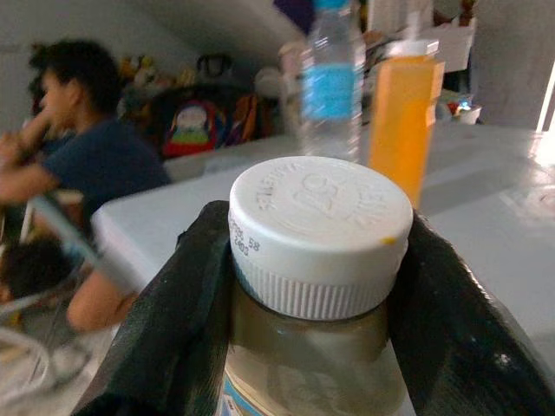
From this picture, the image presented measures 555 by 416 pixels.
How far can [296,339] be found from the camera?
0.068 m

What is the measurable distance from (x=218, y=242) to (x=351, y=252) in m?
0.027

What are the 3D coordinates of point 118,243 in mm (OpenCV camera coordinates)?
(-179, 45, 395)

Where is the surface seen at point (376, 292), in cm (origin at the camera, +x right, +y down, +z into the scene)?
(1.8, 1.6, 6.5)

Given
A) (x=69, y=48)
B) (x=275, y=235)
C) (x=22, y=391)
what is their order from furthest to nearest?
(x=22, y=391)
(x=69, y=48)
(x=275, y=235)

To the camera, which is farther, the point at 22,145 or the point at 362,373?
the point at 22,145

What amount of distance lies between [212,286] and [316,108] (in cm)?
33.1

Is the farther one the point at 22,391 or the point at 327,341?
the point at 22,391

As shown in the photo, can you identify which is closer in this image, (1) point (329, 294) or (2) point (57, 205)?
(1) point (329, 294)

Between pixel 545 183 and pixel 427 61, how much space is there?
291 millimetres

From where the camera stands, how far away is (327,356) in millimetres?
70

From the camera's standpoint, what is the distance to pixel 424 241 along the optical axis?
0.072 metres

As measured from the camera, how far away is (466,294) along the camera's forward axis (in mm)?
60

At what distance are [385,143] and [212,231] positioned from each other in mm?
278

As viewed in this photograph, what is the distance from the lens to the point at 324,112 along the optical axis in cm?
36.7

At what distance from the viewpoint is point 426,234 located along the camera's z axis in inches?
2.93

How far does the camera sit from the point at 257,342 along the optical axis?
0.239 feet

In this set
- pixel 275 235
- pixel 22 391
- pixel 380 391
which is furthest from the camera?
pixel 22 391

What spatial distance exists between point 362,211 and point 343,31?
33.5 cm

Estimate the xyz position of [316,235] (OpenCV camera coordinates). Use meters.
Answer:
(0.007, 0.005, 0.059)

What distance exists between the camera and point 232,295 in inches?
2.89

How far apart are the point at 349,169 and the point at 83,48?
39.91 inches

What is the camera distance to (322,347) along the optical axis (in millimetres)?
69
